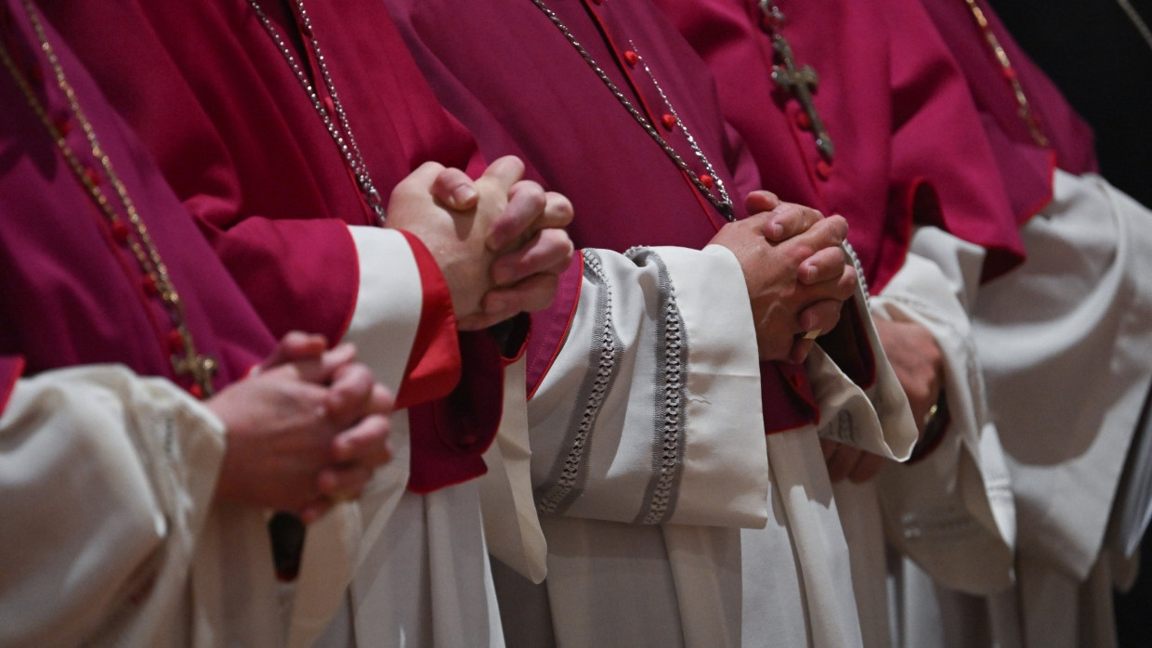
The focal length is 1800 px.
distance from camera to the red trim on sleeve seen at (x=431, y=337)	3.5 ft
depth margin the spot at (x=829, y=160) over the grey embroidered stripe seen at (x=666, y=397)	1.0 ft
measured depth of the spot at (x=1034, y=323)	5.4 ft
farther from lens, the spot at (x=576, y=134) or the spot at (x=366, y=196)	the spot at (x=576, y=134)
